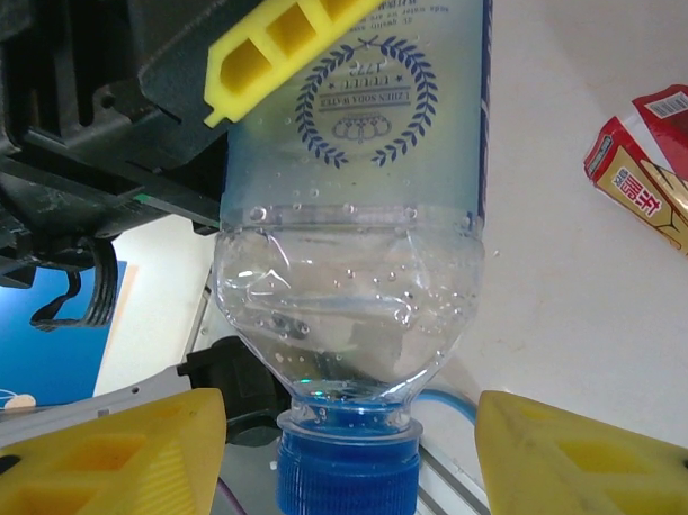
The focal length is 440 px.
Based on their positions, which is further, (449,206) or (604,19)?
(604,19)

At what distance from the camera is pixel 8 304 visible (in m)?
0.536

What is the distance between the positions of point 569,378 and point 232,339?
0.271m

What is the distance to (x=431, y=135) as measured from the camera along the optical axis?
88 mm

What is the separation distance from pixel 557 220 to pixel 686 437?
14.9cm

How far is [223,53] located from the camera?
0.073 meters

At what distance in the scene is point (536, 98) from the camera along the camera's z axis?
0.335 meters

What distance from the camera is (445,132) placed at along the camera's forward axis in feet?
0.289

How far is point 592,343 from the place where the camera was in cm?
28.6

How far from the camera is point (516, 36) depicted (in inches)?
13.90

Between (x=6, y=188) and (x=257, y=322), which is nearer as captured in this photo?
(x=257, y=322)

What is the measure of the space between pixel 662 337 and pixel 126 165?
29.6cm

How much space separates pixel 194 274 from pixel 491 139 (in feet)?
1.618

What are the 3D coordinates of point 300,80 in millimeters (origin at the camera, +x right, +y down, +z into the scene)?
(-9, -37, 92)

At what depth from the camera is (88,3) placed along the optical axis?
8.8 cm

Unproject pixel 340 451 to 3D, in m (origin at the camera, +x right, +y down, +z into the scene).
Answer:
(-0.001, 0.038, 0.087)

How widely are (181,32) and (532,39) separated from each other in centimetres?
35.3

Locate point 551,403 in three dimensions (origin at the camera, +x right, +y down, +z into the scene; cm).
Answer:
(14.2, 10.0, 30.1)

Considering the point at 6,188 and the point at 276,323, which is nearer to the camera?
the point at 276,323

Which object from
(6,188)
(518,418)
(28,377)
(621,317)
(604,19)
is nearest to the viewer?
(518,418)

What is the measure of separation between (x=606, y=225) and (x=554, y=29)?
0.517ft

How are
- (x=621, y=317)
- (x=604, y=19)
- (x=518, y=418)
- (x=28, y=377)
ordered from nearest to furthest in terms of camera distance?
(x=518, y=418), (x=621, y=317), (x=604, y=19), (x=28, y=377)

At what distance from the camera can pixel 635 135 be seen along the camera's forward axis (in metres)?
0.225
